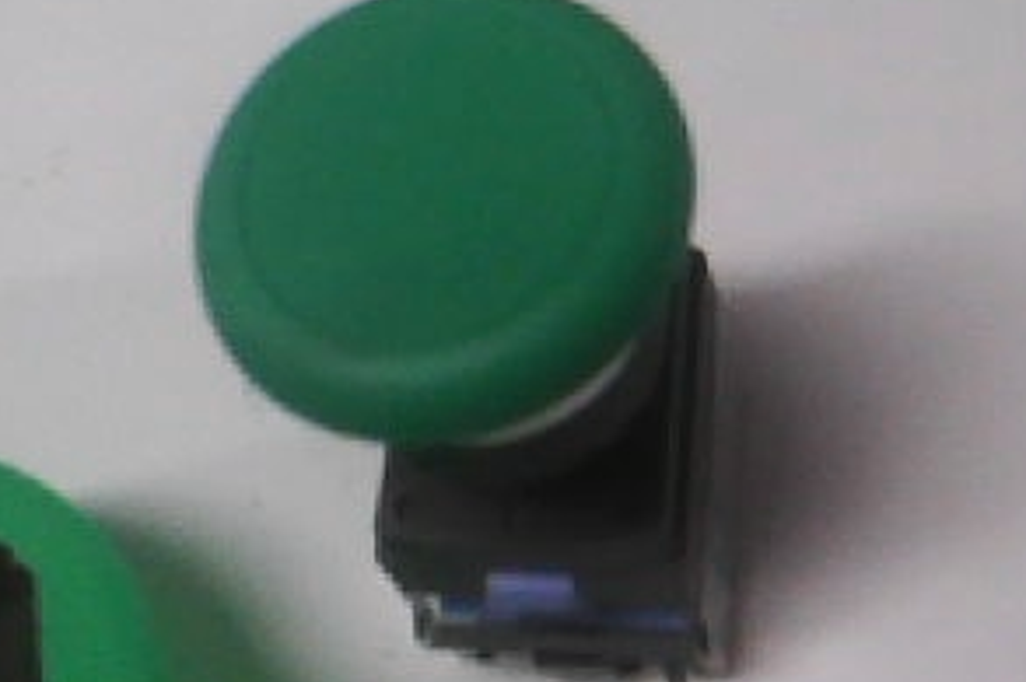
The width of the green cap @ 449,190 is 3.7 cm.
